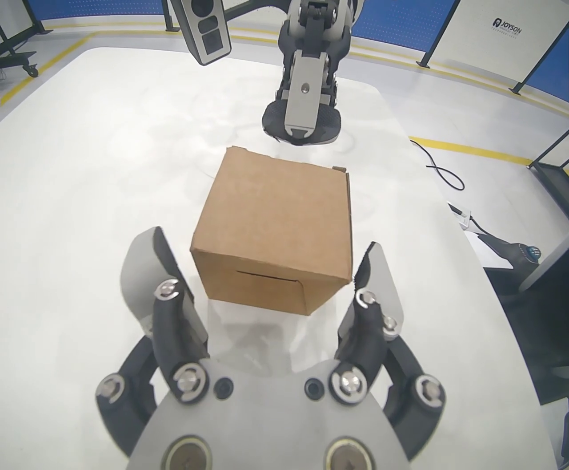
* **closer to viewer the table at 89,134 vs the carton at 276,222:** the carton
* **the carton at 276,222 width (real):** 8 cm
